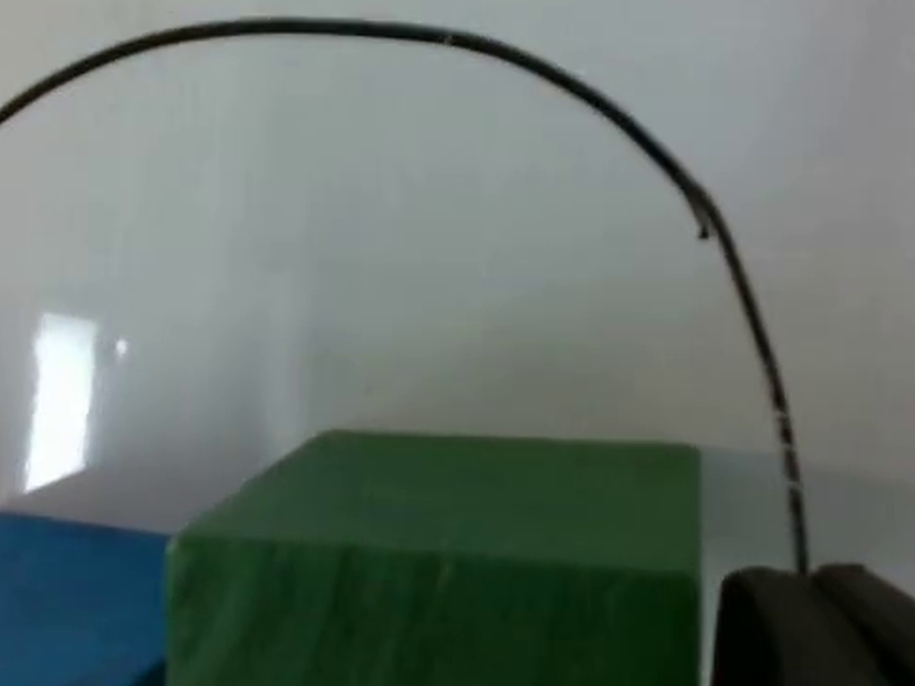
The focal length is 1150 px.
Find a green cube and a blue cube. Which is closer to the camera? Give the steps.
Green cube: pixel (418, 600), depth ≈ 10.5 cm
Blue cube: pixel (2, 639), depth ≈ 12.9 cm
Comparison: 10.5 < 12.9
Closer to the camera: green cube
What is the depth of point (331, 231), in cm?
15.7
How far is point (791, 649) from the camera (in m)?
0.10
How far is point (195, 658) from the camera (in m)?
0.11
